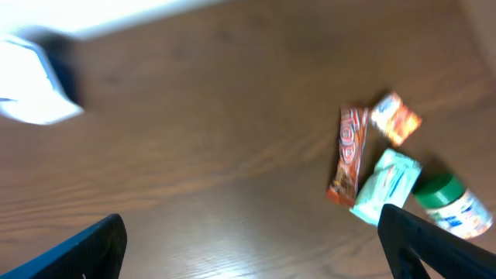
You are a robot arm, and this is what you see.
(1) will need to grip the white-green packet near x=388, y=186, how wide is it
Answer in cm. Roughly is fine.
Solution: That'd be about 7 cm.
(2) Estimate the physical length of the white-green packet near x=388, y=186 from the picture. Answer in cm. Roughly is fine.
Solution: It comes to about 12 cm.
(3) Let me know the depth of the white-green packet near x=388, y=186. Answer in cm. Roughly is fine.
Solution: Roughly 40 cm.
